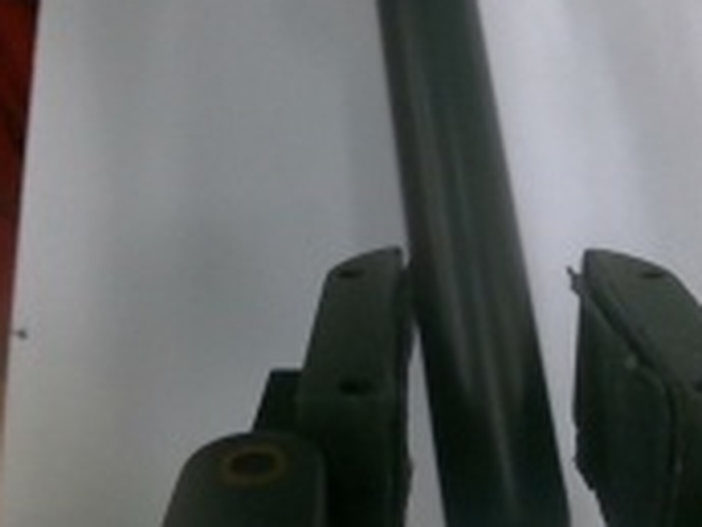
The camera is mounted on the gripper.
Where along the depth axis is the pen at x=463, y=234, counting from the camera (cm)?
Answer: Around 8.6 cm
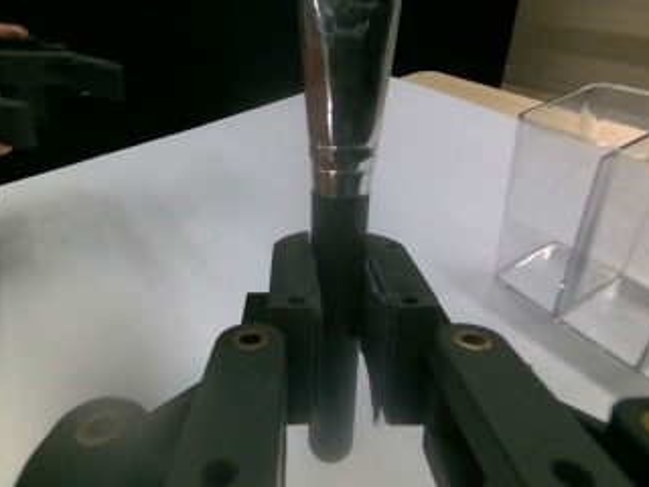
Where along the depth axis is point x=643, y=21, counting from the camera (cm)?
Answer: Around 123.7 cm
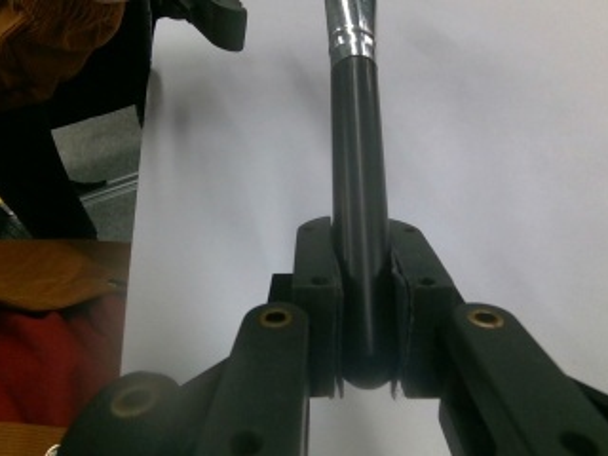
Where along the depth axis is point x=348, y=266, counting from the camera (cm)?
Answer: Around 8.8 cm
